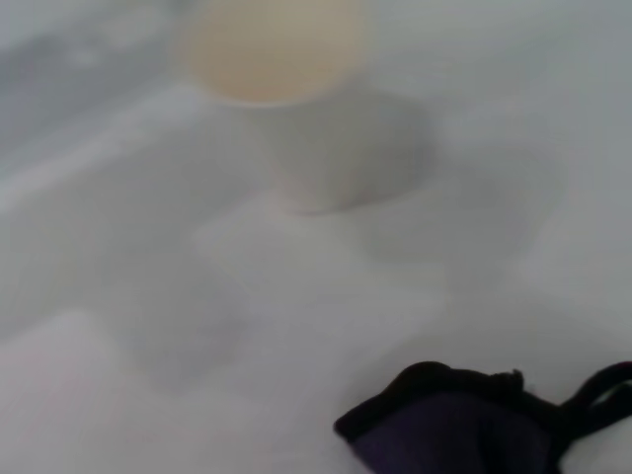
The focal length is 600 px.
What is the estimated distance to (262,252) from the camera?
0.818ft

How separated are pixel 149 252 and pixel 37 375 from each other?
0.208 feet

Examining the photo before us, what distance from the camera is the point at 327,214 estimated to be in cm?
25.6

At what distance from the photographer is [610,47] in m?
0.29

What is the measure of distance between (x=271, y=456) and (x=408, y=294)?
7.8cm

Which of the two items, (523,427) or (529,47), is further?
(529,47)

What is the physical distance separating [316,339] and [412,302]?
0.129 ft

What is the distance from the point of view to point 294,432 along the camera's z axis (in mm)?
210

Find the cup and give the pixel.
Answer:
(296, 110)

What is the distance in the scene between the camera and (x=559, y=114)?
0.27 metres

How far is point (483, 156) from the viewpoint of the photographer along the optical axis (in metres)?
0.26

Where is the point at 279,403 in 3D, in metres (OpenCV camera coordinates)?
(-0.015, 0.059, 0.216)

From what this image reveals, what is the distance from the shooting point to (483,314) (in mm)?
225

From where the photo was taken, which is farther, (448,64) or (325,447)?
(448,64)

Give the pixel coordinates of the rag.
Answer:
(449, 429)

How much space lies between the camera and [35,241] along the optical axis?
0.866 ft

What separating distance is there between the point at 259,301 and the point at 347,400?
0.05 meters

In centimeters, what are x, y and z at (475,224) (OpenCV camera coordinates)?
(6.3, -0.6, 24.6)

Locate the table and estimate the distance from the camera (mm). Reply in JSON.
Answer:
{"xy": [119, 297], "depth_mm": 245}
